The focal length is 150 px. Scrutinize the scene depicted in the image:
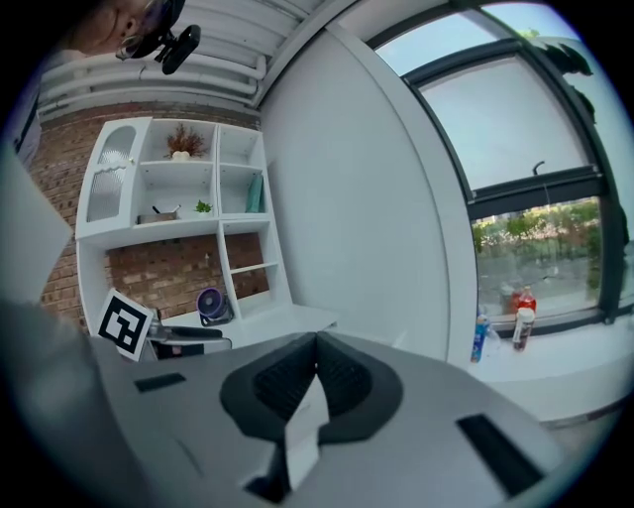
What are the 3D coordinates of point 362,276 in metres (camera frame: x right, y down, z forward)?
(0.192, 0.098, 0.641)

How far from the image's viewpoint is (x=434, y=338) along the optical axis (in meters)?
0.446

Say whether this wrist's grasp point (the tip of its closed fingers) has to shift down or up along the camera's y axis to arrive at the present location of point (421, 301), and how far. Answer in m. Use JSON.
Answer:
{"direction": "down", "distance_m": 0.122}

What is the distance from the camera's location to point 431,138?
36.3 centimetres

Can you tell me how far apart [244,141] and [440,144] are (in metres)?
1.111

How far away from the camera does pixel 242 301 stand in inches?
31.45

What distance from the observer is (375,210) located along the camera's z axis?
0.562 m

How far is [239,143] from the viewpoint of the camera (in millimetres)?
823

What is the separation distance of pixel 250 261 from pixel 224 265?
0.287 metres

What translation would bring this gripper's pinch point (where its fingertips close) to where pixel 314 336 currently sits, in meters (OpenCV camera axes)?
(0.004, 0.007, -0.006)

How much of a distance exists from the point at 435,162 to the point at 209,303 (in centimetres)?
110.6

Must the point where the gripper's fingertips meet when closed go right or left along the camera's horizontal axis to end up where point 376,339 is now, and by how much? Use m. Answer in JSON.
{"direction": "right", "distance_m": 0.191}

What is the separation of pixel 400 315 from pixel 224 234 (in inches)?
39.38

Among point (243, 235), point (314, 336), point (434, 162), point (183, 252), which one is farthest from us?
point (243, 235)

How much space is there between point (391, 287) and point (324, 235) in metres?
0.402

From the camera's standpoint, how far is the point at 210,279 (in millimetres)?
793

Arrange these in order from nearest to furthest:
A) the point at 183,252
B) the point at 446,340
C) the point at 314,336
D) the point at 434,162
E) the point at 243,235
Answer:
the point at 314,336 < the point at 434,162 < the point at 446,340 < the point at 183,252 < the point at 243,235

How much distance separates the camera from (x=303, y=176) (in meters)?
0.806

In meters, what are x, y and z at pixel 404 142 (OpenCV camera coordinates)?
(0.320, -0.415, 0.434)

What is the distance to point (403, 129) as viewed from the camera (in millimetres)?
423

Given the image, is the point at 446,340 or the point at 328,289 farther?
the point at 328,289

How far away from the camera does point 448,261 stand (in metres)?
0.400

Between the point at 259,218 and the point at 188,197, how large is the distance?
1.567ft

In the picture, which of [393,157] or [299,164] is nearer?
[393,157]

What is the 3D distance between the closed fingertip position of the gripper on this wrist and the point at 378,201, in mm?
568

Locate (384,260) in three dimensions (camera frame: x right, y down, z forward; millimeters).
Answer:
(263, 25, 565)

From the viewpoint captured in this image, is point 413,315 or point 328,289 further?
point 328,289
